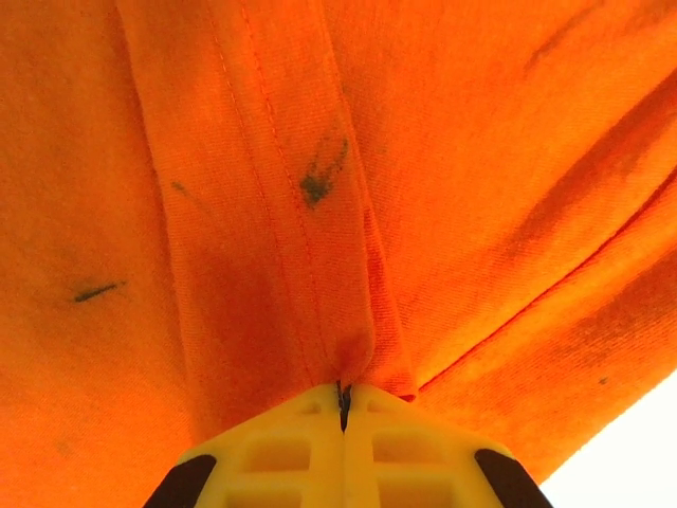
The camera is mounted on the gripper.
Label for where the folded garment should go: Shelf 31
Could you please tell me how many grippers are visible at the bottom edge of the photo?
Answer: There is one gripper visible at the bottom edge.
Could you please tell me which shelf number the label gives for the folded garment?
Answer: The label says the folded garment should go on shelf 31.
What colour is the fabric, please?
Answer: Bright orange.
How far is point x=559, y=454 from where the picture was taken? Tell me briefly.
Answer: Roughly 10.2 cm from the viewpoint.
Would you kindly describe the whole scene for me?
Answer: A piece of fabric with folds, stitched seams and a few dark marks fills most of the view. A gripper with two ribbed fingers reaches in from the bottom edge, and its tips are close together near the end of a stitched strip. A bright white area shows in the lower right corner.
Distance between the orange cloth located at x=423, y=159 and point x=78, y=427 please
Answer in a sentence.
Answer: The distance is about 11.0 cm.
